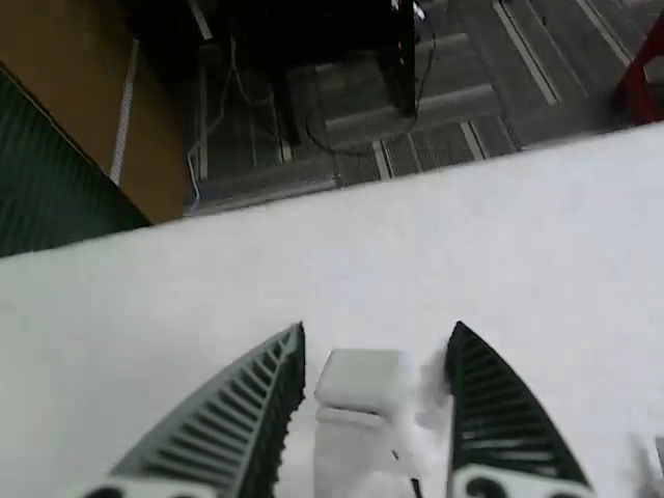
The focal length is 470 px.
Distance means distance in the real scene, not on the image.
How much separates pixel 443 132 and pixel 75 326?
43.59 inches

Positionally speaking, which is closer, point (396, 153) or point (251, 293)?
point (251, 293)

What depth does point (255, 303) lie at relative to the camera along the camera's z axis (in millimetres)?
217

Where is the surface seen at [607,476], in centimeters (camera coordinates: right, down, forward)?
(10.1, 8.2, 16.5)

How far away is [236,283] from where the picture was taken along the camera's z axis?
0.224 m

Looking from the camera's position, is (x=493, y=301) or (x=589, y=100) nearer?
(x=493, y=301)

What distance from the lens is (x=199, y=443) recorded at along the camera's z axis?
88 millimetres

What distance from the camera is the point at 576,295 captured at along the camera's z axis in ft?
0.632

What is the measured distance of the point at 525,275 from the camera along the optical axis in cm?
19.9

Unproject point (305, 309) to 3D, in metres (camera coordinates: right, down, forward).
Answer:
(-0.007, 0.029, 0.210)

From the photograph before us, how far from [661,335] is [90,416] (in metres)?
0.242

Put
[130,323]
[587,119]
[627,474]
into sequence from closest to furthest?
[627,474] → [130,323] → [587,119]

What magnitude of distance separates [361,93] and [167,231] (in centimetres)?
113.8

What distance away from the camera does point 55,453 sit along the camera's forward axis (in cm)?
20.9

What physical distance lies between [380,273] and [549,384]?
7.9cm

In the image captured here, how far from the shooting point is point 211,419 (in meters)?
0.093

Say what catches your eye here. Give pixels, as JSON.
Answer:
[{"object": "floor", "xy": [467, 114]}]

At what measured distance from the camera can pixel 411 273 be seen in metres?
0.207
